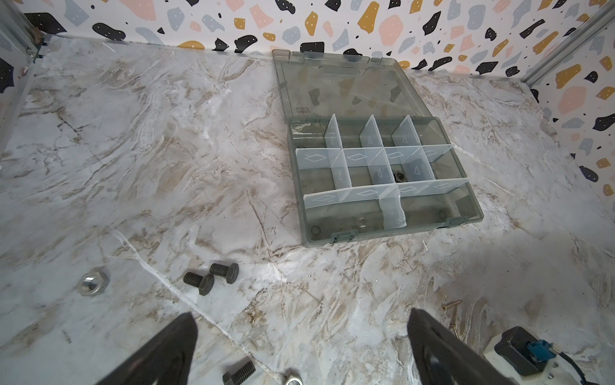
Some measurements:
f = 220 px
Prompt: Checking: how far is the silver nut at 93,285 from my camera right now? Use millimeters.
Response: 261

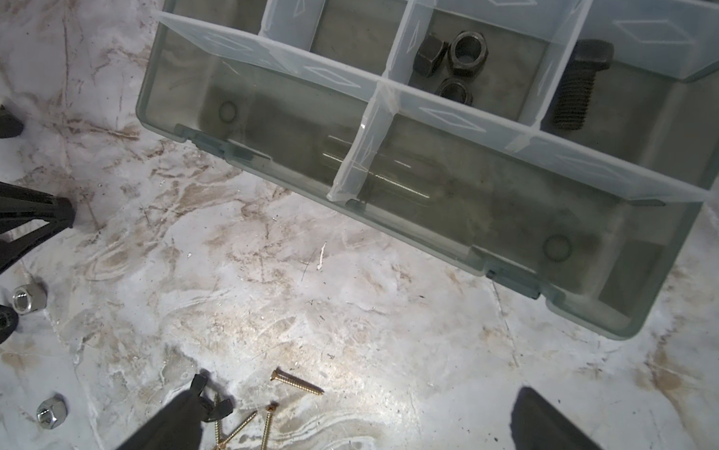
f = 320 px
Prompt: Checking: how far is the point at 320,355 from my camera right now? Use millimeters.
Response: 232

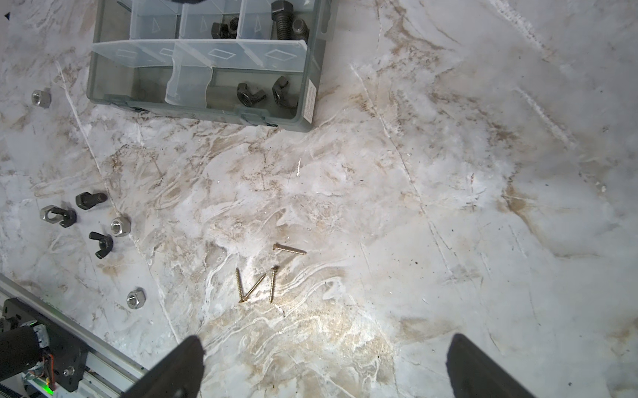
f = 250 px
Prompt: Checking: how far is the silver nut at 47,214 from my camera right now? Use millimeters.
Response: 397

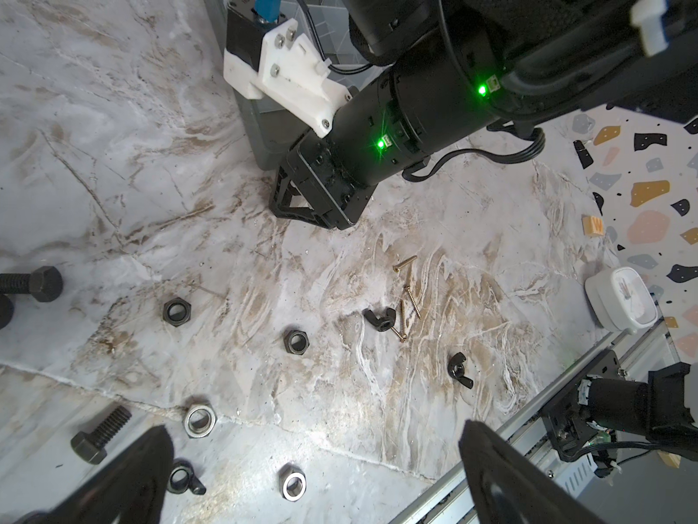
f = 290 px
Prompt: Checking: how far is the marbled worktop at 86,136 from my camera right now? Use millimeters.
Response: 230

